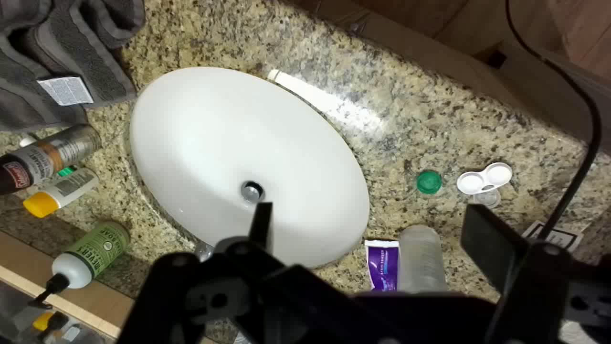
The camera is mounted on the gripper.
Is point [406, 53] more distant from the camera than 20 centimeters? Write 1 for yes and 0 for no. 1
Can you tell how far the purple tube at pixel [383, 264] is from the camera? Approximately 53.2 centimeters.
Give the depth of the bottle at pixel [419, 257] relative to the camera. Approximately 44.0 centimeters.
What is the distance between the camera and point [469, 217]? Approximately 15.4 centimeters.
